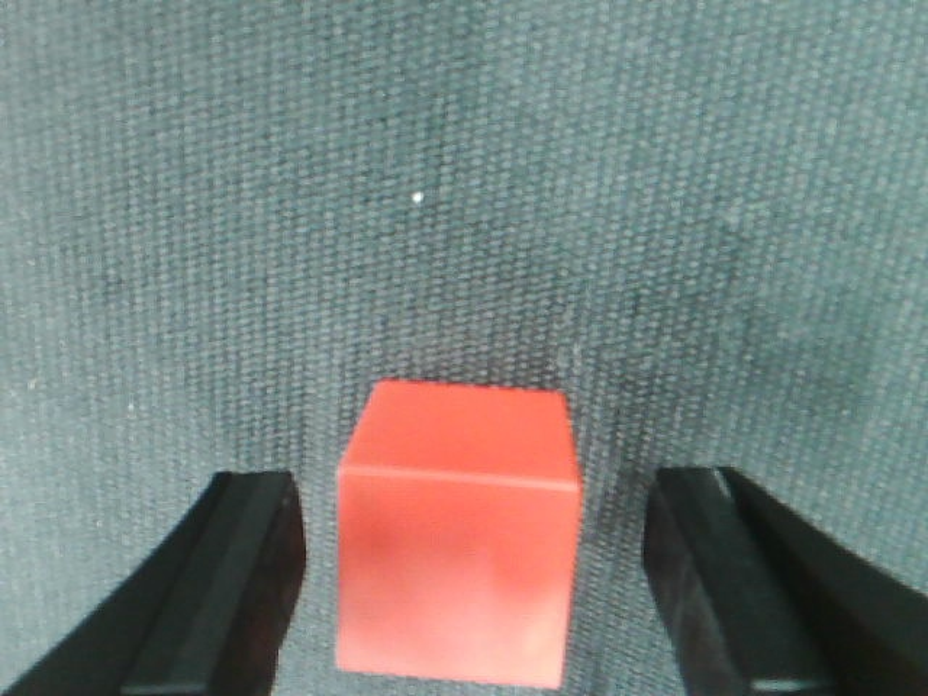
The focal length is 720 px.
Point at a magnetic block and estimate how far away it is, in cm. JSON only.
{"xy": [460, 535], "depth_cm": 9.9}
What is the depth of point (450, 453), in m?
0.103
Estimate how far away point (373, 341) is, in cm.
12.5
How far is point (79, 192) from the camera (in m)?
0.120
